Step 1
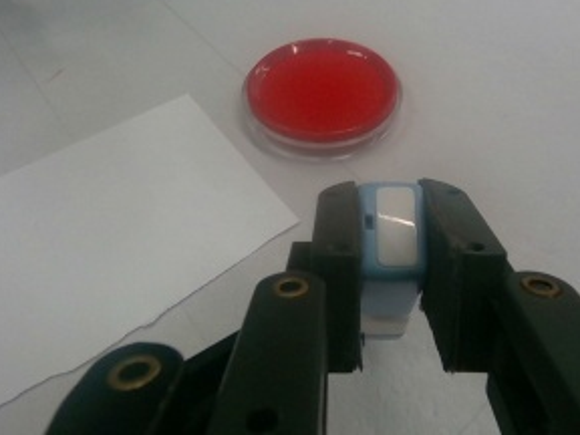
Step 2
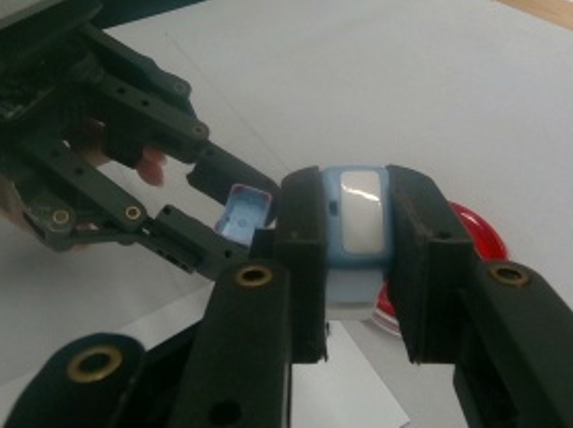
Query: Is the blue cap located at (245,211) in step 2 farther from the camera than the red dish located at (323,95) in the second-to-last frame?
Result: no
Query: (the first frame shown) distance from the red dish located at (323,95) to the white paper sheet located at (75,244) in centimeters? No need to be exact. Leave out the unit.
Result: 13
